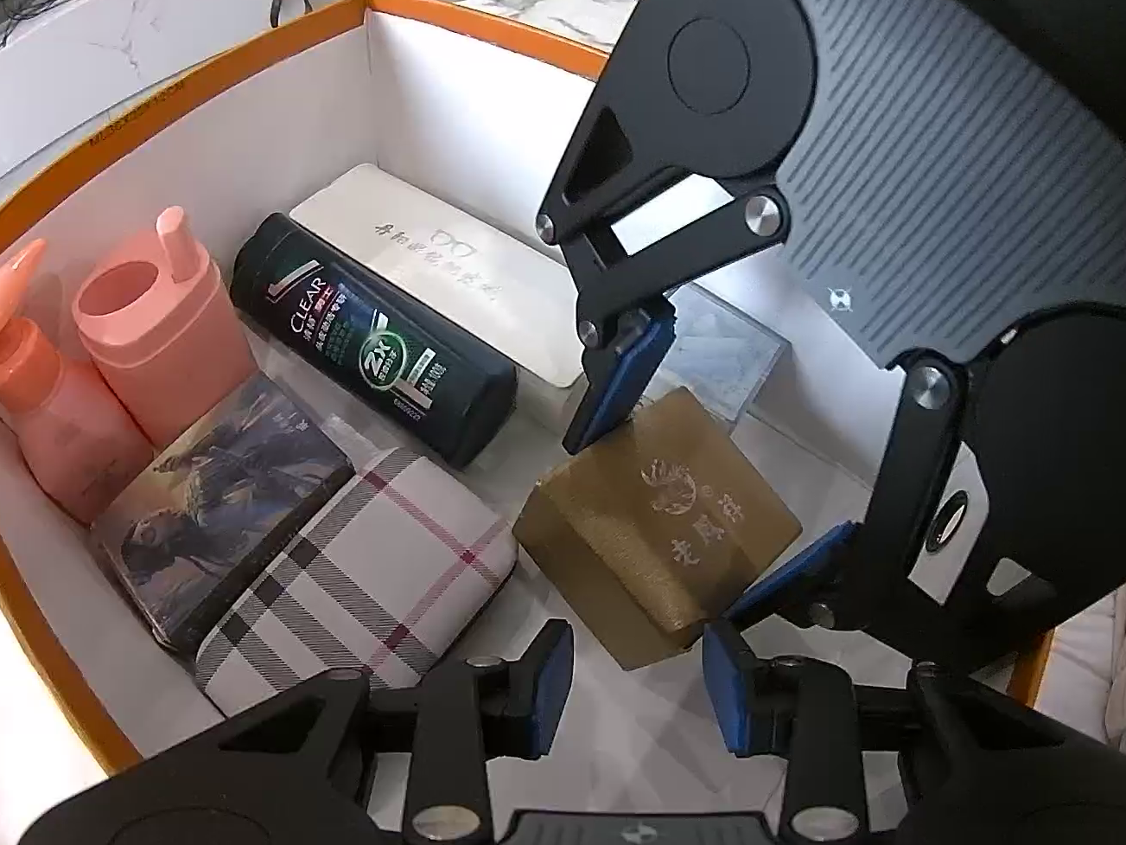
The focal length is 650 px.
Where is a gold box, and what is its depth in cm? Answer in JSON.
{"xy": [662, 527], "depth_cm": 18.2}
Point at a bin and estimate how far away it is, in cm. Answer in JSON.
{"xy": [462, 104], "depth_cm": 21.4}
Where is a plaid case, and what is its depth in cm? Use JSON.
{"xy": [359, 568], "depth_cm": 18.0}
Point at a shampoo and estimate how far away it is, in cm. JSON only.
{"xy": [378, 346], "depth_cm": 20.6}
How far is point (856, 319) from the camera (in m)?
0.105
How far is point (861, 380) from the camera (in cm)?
21.7
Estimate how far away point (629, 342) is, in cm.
15.5
